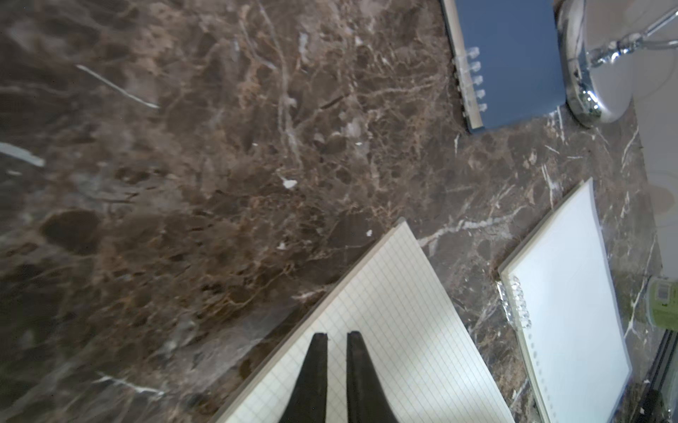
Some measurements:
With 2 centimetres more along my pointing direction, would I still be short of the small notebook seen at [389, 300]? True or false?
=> true
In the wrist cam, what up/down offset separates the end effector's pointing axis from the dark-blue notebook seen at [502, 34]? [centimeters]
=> up by 12.1 centimetres
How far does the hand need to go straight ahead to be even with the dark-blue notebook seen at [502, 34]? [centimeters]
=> 17.5 centimetres
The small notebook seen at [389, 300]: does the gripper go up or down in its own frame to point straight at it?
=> down
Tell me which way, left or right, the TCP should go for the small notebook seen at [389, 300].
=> right
